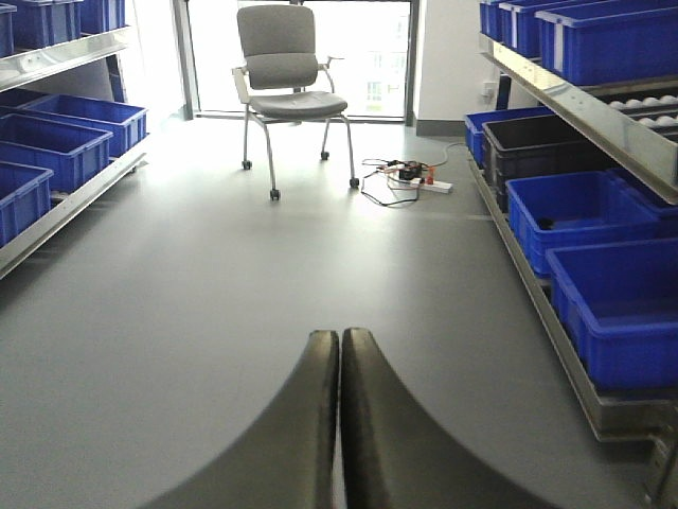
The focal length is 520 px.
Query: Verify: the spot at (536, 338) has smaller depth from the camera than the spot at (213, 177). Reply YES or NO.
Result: YES
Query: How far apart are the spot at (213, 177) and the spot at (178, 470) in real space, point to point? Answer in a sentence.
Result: The 3D distance between the spot at (213, 177) and the spot at (178, 470) comes to 1.99m.
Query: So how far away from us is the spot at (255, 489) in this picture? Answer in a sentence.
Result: The z-distance from the camera to the spot at (255, 489) is 0.06m.
